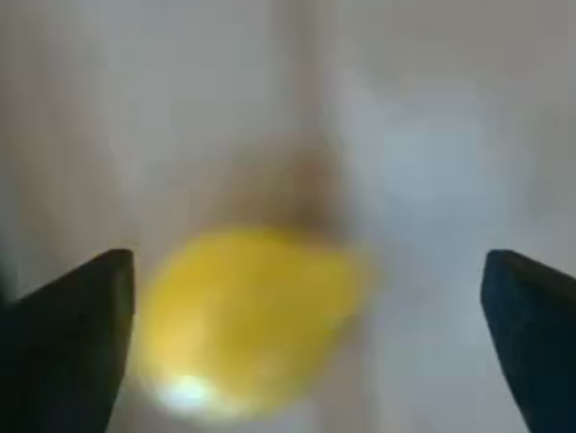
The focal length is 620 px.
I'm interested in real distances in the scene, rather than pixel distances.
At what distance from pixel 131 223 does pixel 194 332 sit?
1.26 inches

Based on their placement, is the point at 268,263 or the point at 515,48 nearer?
the point at 515,48

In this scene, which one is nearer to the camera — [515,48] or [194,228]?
[515,48]

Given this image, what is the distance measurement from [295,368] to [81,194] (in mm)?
69

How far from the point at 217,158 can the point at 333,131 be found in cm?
2.9

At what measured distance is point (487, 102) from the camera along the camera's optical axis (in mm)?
142

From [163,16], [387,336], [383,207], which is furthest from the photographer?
[387,336]

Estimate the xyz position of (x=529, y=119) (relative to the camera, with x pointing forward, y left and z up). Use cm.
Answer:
(14.5, -5.6, 2.3)

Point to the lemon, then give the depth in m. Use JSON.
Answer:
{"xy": [245, 315], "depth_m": 0.154}

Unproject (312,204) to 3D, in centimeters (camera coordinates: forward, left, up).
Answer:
(15.5, -0.6, 0.3)

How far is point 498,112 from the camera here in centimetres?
14.3

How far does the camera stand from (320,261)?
0.532 feet

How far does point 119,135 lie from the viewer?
0.144 m

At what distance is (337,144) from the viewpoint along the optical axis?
14.7 centimetres

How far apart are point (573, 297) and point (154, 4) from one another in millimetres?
97

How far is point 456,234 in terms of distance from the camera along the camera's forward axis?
0.161 metres

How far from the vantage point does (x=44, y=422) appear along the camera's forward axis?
0.237 ft

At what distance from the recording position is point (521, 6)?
0.131 metres
